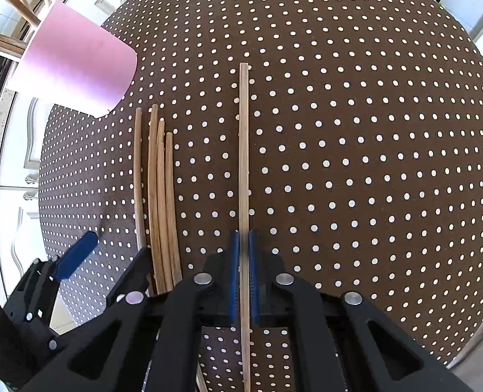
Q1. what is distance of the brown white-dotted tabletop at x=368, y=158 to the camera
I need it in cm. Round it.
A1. 10 cm

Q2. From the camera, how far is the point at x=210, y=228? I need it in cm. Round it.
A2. 13 cm

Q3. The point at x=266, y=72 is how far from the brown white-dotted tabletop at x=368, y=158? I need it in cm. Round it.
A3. 8 cm

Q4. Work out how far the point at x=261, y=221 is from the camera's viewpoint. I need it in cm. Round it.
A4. 12 cm

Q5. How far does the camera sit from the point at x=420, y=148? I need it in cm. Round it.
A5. 9 cm

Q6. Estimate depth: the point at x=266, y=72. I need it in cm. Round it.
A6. 12 cm

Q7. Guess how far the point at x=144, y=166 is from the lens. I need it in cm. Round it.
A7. 15 cm

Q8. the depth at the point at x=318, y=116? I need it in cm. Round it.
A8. 11 cm

